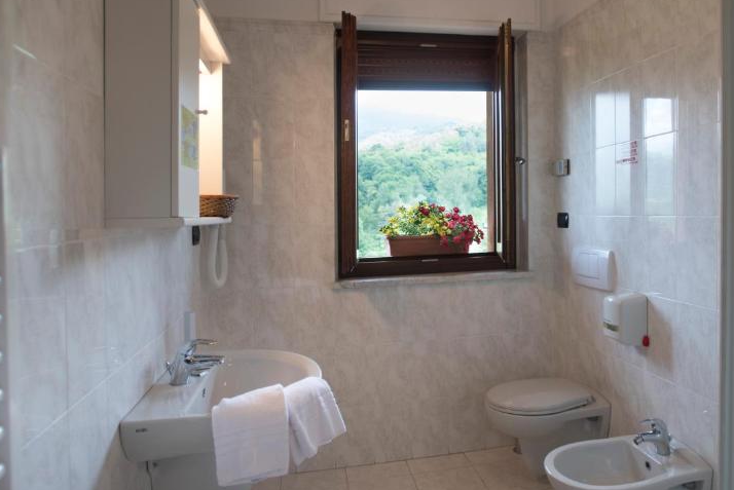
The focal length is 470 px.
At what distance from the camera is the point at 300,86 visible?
2368mm

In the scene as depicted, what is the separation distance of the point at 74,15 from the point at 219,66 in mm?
828

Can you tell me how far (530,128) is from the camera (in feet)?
8.43

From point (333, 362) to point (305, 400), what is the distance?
1.15 m

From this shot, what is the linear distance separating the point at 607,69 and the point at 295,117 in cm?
153

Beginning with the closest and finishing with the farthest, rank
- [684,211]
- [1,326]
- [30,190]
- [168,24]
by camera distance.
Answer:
[1,326] < [30,190] < [168,24] < [684,211]

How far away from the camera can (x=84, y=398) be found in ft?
3.54

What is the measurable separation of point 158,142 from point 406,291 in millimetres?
1591

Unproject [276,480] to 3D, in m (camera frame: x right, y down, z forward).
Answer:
(-0.45, 1.18, 2.39)

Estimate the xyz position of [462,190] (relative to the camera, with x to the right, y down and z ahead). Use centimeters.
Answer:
(57, -32, 272)

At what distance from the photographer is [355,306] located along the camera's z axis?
2.45m

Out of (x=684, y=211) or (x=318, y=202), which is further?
(x=318, y=202)

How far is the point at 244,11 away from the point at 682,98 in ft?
6.61

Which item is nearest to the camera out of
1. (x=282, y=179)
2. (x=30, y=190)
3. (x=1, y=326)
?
(x=1, y=326)

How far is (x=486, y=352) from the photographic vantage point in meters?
2.57

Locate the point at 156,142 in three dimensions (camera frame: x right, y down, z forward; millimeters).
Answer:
(-524, -259, 1173)

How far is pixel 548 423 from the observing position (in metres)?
2.18

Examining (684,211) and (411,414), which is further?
(411,414)

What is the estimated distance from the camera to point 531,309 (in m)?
2.60

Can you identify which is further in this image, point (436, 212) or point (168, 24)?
point (436, 212)

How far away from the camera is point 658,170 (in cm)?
186

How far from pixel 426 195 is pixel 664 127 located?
4.05ft

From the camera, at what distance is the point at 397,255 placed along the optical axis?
2.60m
